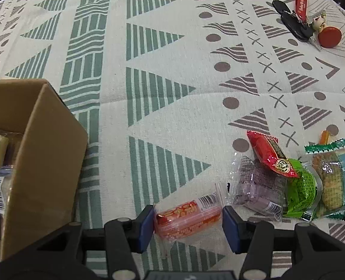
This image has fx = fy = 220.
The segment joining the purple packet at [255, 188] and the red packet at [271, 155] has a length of 1.3 inches.
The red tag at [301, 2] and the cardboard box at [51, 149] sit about 16.4 inches from each other.
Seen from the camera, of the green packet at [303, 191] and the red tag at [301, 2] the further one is the red tag.
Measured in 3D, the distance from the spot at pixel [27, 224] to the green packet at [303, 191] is 8.3 inches.
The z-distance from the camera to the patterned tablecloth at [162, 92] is 9.0 inches.
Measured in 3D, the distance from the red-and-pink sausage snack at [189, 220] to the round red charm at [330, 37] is 13.2 inches.
